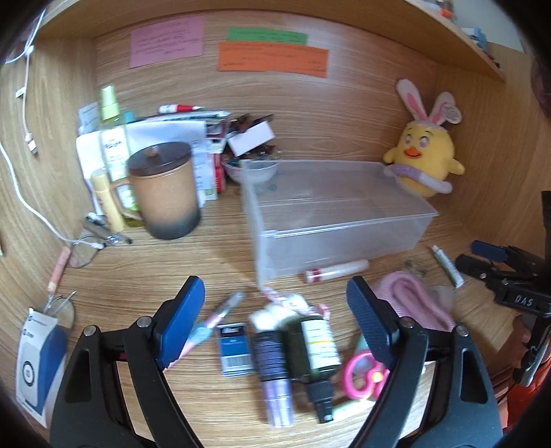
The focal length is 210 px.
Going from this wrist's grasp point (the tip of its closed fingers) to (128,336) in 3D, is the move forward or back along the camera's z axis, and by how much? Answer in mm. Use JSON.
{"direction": "back", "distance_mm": 74}

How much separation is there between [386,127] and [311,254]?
40.2 cm

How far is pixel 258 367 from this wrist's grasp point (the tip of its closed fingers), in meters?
0.08

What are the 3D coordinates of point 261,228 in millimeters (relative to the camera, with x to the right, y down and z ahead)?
(-12, 5, 184)

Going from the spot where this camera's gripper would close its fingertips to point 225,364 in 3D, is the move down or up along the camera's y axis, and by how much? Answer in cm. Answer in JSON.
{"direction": "down", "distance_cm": 8.6}

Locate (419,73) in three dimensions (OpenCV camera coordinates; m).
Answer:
(0.347, -0.361, 0.323)

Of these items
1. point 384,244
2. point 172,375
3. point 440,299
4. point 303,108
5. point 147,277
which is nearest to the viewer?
point 172,375

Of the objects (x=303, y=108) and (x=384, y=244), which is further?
(x=303, y=108)

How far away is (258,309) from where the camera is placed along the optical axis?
8.01 inches

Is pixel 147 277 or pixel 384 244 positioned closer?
pixel 147 277

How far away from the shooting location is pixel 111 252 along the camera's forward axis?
0.23 meters

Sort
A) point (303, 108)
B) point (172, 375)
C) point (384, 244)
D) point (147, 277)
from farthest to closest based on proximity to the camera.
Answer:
1. point (303, 108)
2. point (384, 244)
3. point (147, 277)
4. point (172, 375)

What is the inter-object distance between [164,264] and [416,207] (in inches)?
14.34

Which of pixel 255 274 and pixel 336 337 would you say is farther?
pixel 255 274

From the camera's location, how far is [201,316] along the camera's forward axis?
0.624 feet

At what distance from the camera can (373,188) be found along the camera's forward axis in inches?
14.69

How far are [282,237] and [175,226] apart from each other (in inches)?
5.99

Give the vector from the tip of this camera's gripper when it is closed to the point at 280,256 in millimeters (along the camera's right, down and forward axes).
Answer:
(5, -2, 75)

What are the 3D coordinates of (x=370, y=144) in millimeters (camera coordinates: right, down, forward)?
(227, -189, 445)

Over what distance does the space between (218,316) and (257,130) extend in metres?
0.28

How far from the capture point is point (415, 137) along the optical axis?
351 millimetres

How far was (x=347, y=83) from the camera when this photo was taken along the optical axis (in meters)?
0.35

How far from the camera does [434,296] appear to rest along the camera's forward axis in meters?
0.18

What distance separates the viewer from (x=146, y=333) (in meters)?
0.06

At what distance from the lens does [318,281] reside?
23.5 centimetres

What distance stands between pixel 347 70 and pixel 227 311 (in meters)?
0.46

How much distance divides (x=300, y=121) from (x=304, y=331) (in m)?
0.38
